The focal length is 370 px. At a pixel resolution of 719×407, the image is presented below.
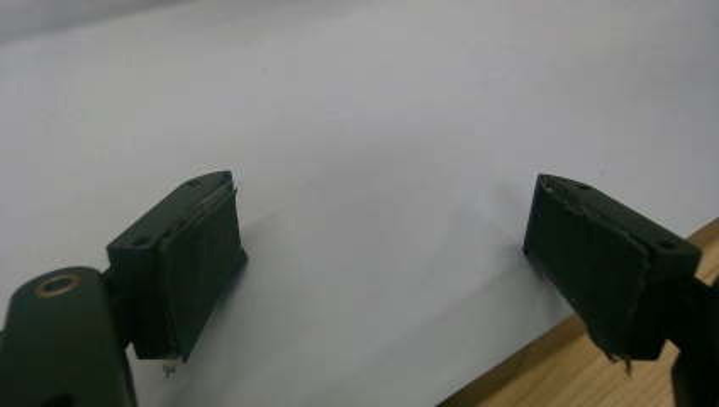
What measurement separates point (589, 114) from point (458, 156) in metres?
0.057

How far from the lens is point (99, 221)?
0.107m

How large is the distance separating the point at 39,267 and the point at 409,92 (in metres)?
0.129

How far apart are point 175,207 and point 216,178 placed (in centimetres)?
1.5

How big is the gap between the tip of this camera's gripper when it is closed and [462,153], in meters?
0.036

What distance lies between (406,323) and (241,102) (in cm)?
9.7

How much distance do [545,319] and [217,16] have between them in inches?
6.98

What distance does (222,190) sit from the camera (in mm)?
81

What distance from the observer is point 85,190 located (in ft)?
0.371

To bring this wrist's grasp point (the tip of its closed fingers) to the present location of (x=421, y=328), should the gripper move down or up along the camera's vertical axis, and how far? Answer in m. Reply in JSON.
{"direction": "down", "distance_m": 0.036}

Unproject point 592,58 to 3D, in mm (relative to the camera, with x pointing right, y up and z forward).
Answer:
(99, 62, 156)

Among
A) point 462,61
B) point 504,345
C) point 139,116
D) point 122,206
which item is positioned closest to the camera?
point 504,345

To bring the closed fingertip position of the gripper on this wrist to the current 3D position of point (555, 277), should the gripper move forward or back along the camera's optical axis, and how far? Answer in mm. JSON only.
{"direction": "back", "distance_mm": 29}

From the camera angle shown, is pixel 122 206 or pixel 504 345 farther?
pixel 122 206

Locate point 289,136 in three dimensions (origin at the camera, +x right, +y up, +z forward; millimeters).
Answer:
(-24, 23, 127)

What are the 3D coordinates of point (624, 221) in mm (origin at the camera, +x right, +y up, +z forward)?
(46, -3, 63)

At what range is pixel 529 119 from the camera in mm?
134

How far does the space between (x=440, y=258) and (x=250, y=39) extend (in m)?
0.123

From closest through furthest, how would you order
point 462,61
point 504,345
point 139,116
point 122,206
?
point 504,345 → point 122,206 → point 139,116 → point 462,61

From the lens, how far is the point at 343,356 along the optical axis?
0.288 feet

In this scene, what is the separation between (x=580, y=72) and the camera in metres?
0.150

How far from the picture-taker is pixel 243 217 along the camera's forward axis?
10.9 cm

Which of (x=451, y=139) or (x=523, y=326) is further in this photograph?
(x=451, y=139)

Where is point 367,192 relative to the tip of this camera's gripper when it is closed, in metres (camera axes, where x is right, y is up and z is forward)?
(-0.002, -0.001, 0.007)

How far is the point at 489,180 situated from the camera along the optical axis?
0.118 m

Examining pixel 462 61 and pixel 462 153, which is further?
pixel 462 61

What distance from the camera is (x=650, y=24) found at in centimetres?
17.1
